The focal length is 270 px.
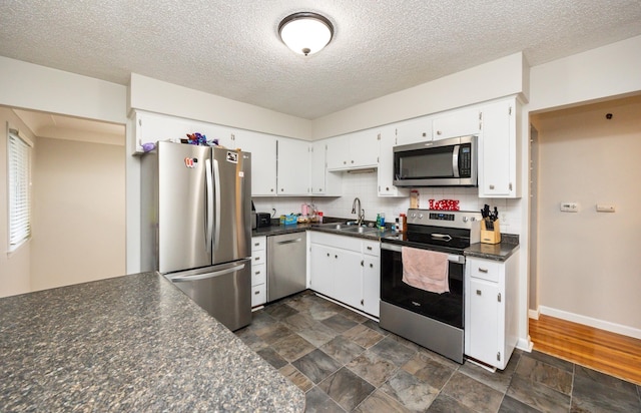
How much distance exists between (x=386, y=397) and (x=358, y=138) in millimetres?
2780

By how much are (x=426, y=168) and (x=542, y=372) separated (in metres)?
1.92

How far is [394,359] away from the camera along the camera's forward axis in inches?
88.8

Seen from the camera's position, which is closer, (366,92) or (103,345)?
(103,345)

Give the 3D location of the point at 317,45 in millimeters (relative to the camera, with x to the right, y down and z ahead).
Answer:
(-18, -1151, 1912)

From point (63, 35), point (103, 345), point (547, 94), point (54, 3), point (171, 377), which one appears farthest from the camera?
point (547, 94)

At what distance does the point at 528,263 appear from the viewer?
8.08ft

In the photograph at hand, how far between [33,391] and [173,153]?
2066 millimetres

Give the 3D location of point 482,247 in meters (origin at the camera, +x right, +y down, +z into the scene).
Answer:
(1.40, 0.35, 2.31)

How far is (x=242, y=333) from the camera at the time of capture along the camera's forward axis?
8.80 ft

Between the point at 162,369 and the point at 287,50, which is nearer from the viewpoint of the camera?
the point at 162,369

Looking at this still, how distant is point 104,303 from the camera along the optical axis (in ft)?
3.69

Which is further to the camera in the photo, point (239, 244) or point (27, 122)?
point (27, 122)

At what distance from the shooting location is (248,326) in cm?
282

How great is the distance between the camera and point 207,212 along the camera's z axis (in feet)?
8.32

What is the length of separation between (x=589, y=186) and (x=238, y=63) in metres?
3.70

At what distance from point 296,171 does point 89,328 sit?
326 centimetres

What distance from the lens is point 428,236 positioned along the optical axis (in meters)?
2.81

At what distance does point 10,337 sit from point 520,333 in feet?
10.8

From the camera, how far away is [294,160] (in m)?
3.99

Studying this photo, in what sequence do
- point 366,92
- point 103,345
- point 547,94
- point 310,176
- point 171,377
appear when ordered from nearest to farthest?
point 171,377 < point 103,345 < point 547,94 < point 366,92 < point 310,176

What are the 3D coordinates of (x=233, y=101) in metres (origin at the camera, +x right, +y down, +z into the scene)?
(-1.07, -1.29, 3.29)

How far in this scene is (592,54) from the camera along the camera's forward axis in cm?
215
